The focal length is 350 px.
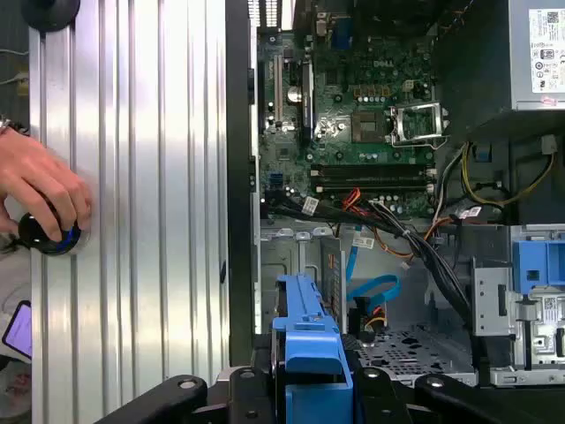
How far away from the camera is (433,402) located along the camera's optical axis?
10.4 centimetres

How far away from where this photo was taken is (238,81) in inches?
11.63

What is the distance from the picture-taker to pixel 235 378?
0.108 meters

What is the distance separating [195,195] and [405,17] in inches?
12.88

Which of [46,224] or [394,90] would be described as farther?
[394,90]

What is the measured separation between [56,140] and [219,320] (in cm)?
32.6

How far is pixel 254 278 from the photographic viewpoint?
0.301 meters

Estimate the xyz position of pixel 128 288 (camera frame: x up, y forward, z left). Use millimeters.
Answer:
(-97, 467, 203)

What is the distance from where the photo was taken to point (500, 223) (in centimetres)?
41.0

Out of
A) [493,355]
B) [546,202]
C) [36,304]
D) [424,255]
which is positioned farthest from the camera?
[36,304]

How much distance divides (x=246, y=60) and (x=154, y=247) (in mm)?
281

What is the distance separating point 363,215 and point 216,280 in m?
0.212

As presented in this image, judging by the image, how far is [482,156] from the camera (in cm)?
46.8

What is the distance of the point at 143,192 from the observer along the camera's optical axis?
46.8 centimetres

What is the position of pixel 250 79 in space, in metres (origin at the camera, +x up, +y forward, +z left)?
(0.118, 0.300, 0.026)

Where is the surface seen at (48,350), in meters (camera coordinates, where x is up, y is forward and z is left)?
(-0.179, 0.462, 0.310)

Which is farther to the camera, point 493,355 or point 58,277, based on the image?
point 58,277

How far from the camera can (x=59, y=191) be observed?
405mm

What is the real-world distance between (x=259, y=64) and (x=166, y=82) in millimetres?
130

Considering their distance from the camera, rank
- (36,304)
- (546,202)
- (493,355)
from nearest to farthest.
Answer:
(493,355)
(546,202)
(36,304)

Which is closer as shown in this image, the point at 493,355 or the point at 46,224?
the point at 493,355

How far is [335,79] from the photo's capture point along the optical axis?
459mm

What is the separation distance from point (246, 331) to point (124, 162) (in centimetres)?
30.4
